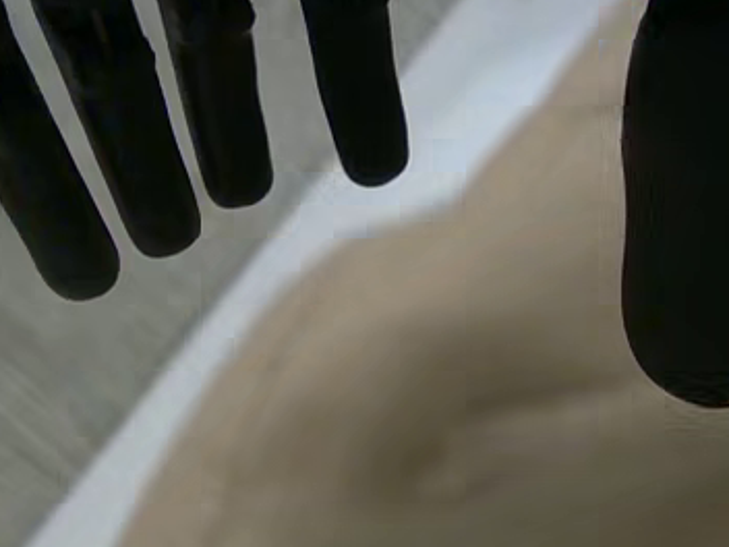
(1) How far is the surface at (272, 237) from me, looking through this camera?
Solution: Somewhere near 63.0 centimeters.
(2) How much is the distance from the surface at (1, 243) to the surface at (272, 237)?
Solution: About 20.0 centimeters.
(3) Does the gap between the lens and the surface at (270, 63) exceed 130 centimeters? Reply YES or NO.
Solution: NO.
(4) need distance the surface at (1, 342) to the surface at (270, 63)
Solution: They're about 32.0 centimeters apart.
(5) For the surface at (199, 255) and the surface at (1, 342), which is farther from the camera?
Solution: The farther one is the surface at (199, 255).
(6) distance from camera to the surface at (56, 469)?
Solution: The surface at (56, 469) sits about 49.4 centimeters away.
(7) I want to know how far the surface at (1, 243) is from the camera.
Solution: It's roughly 50.8 centimeters from the lens.
